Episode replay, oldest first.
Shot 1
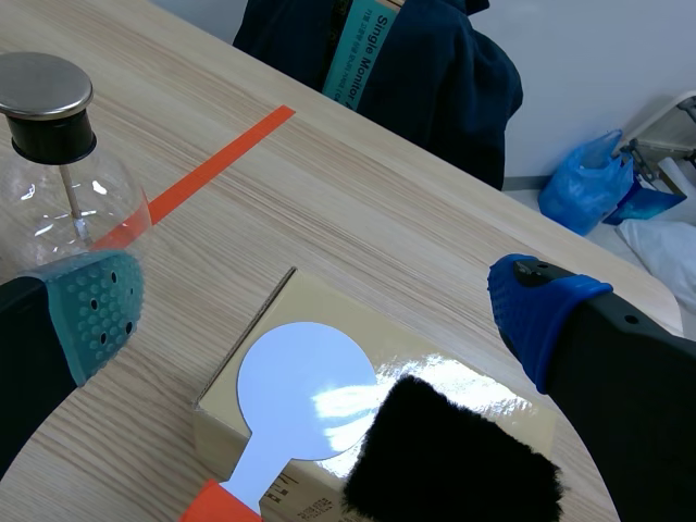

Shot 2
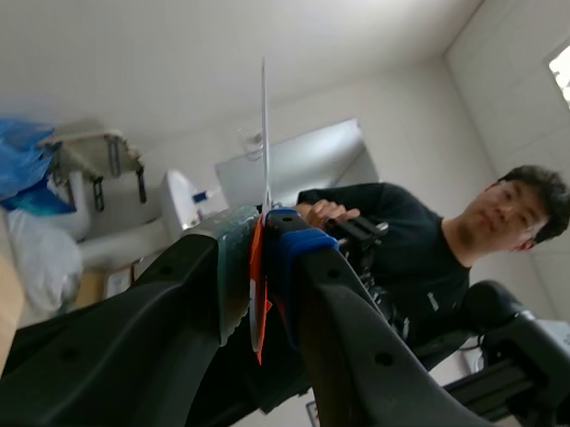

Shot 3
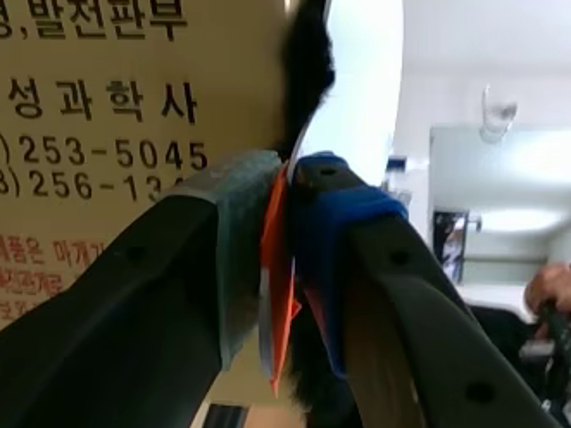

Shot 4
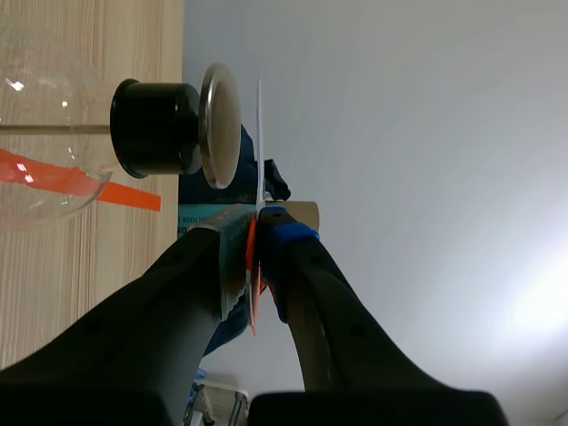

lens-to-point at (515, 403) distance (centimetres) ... 201.0
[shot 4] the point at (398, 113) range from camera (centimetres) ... 97.1
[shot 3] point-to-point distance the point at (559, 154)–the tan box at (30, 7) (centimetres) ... 267.9
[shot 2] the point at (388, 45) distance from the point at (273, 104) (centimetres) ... 69.3
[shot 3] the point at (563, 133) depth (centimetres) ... 239.2
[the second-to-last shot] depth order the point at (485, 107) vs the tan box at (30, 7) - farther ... point at (485, 107)
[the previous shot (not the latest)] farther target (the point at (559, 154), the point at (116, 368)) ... point at (559, 154)
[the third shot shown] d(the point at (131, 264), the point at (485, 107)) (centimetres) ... 255.3
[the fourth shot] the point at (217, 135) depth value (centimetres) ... 13.1
